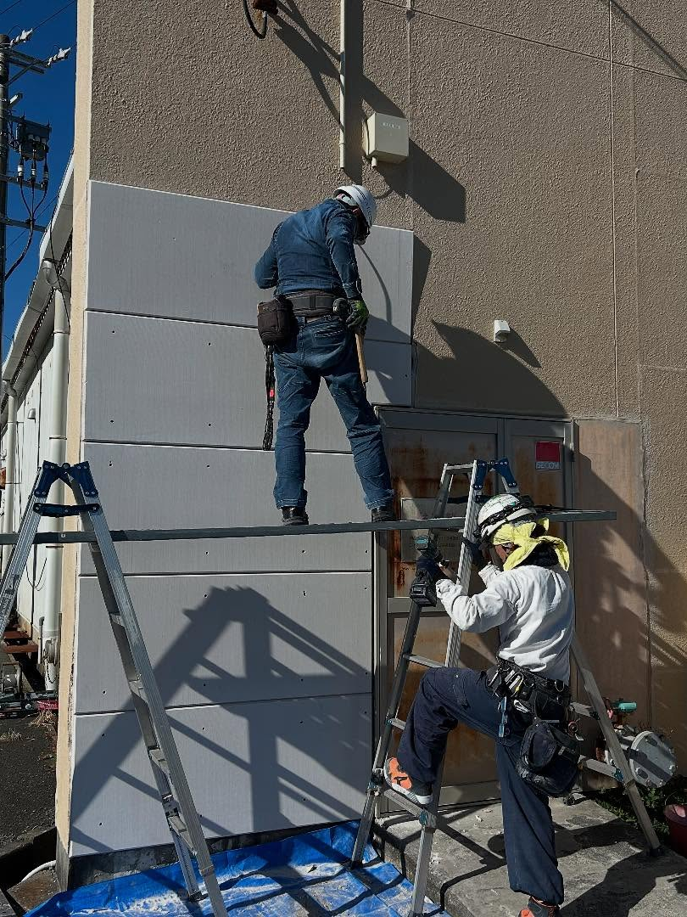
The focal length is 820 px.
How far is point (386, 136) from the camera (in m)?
4.785
